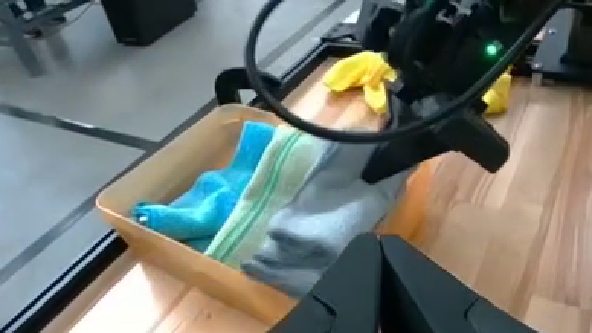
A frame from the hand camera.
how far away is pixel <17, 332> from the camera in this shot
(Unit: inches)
Roughly 16.6 inches.
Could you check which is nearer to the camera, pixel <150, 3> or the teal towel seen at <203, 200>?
The teal towel seen at <203, 200>, I think.
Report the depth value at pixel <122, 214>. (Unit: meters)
0.486 meters from the camera.
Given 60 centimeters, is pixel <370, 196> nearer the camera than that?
Yes.
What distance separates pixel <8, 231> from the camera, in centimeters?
It's 204.7 centimeters away.
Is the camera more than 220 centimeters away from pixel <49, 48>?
Yes.
